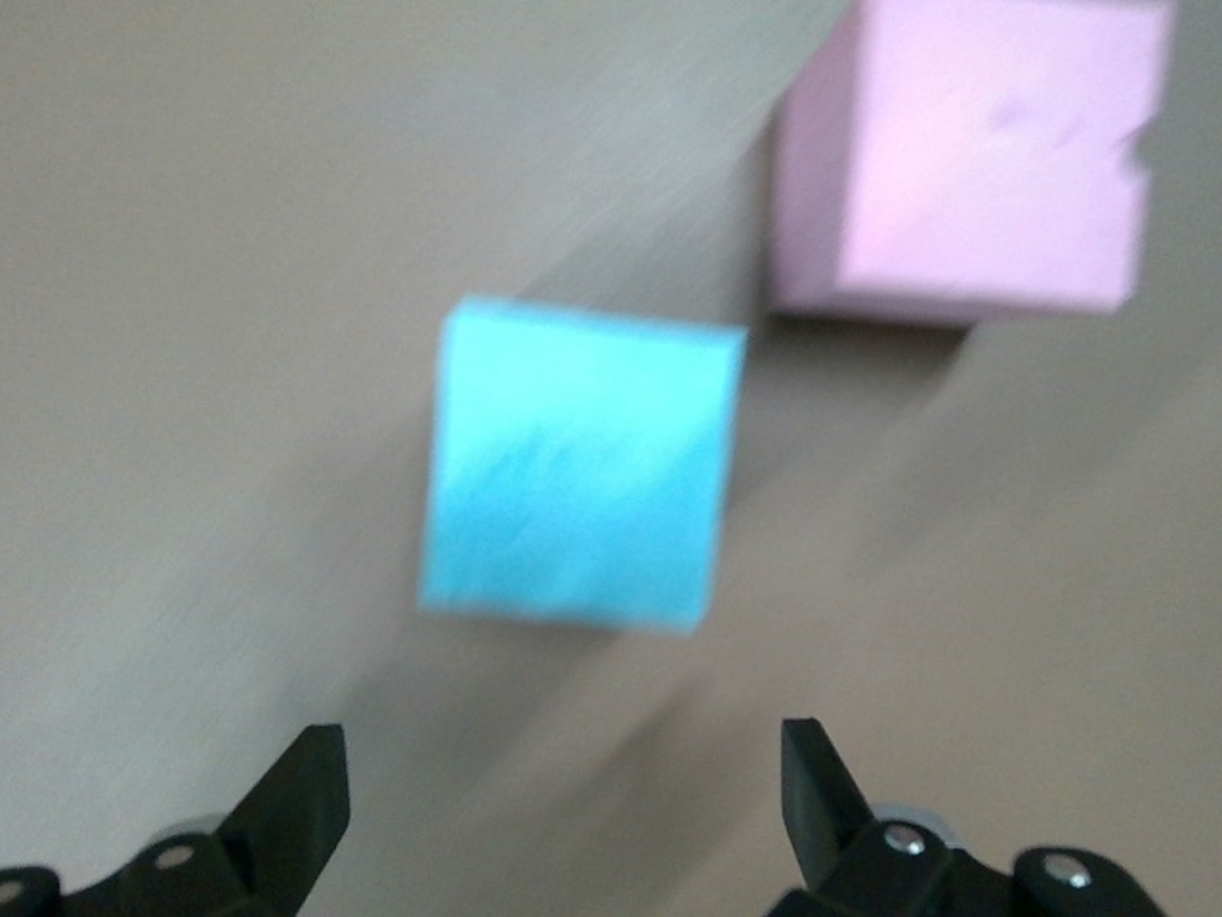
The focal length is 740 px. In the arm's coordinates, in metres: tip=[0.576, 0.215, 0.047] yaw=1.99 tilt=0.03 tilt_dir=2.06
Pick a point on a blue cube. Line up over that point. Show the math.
Blue cube: pixel (583, 463)
Spot straight below the gripper: (571, 646)
Gap right in the image ≈ 0.005 m
Gap up in the image ≈ 0.061 m
Image right, in the arm's axes = (cos(yaw), sin(yaw)) = (cos(1.99), sin(1.99)) = (-0.407, 0.913)
Image up, in the arm's axes = (-sin(yaw), cos(yaw)) = (-0.913, -0.407)
Move = gap right × image right + gap up × image up = 0.005 × (-0.407, 0.913) + 0.061 × (-0.913, -0.407) = (-0.058, -0.020) m
New position = tip + move = (0.576, 0.215) + (-0.058, -0.020) = (0.518, 0.195) m
Length of the move = √((-0.058)² + (-0.020)²) = 0.061 m
Lined up already (within 0.02 m)? 0.061 ≥ 0.02, so no
